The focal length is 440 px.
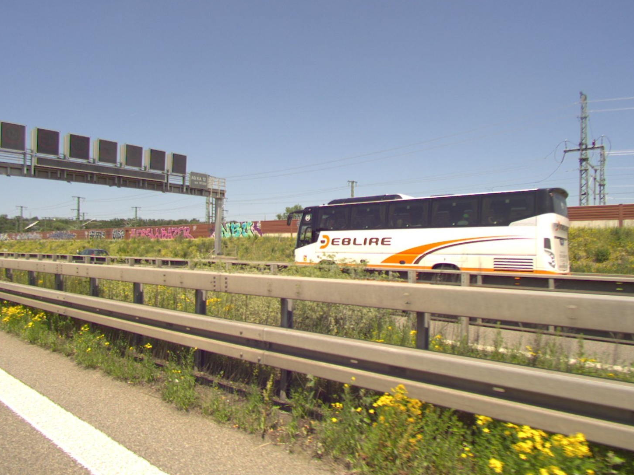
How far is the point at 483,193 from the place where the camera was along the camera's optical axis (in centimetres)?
1447

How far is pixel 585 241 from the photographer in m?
12.4

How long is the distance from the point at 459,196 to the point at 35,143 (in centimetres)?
2533

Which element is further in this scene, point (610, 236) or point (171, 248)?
point (171, 248)

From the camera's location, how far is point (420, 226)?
15.6m

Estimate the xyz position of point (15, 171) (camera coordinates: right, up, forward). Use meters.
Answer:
(-18.50, 3.95, 25.91)

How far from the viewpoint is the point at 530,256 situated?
13.3m

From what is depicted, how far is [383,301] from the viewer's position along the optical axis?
518 inches

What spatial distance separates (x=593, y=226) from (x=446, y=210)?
429cm

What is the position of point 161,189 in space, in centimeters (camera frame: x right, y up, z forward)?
(-1203, 364, 3321)

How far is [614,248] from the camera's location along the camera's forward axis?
1205cm

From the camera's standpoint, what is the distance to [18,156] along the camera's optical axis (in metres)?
25.7

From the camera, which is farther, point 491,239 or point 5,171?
point 5,171

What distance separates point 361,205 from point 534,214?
6.19 m

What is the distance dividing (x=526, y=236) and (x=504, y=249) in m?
0.76

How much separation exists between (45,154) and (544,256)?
91.0 ft

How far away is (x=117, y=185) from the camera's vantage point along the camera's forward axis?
30933 mm

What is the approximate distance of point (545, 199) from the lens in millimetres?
13209

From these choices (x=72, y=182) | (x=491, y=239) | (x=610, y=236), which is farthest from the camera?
(x=72, y=182)

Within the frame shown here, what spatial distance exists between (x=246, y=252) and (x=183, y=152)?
15421mm

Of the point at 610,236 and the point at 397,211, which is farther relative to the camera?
the point at 397,211

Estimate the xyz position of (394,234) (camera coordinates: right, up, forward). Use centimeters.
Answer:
(281, 10, 1616)

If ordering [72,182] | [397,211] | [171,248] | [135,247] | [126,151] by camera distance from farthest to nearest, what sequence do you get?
[135,247]
[171,248]
[126,151]
[72,182]
[397,211]
